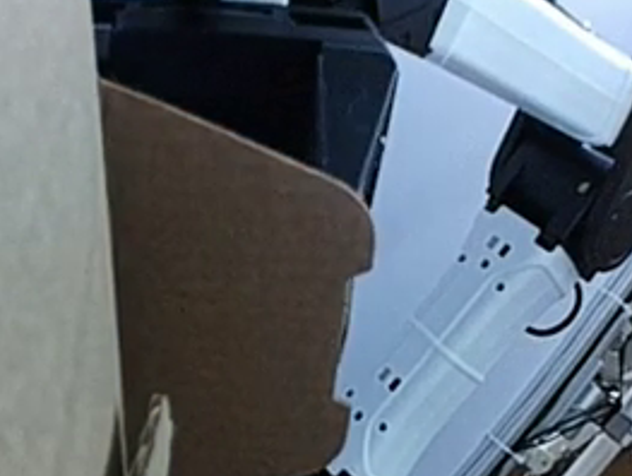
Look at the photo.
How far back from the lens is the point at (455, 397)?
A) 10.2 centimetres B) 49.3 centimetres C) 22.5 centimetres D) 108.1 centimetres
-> B) 49.3 centimetres
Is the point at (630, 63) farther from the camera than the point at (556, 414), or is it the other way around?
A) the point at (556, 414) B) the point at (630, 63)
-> A) the point at (556, 414)
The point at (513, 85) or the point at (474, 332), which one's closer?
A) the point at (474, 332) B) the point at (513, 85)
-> B) the point at (513, 85)
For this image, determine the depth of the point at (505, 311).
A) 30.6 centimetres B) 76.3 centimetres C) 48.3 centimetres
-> C) 48.3 centimetres
